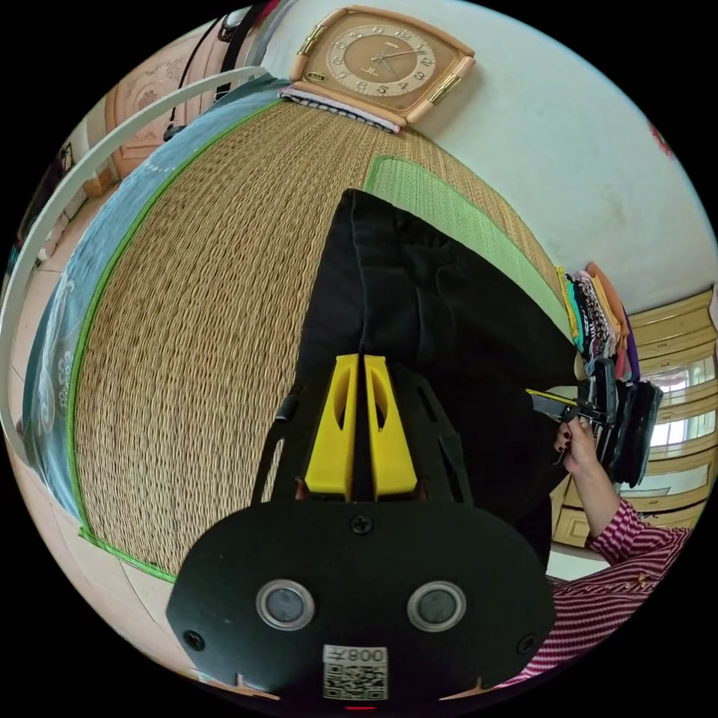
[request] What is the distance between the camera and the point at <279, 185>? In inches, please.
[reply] 7.0
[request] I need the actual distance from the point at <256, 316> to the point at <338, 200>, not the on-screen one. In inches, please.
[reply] 7.0
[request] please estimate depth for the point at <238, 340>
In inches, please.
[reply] 5.8
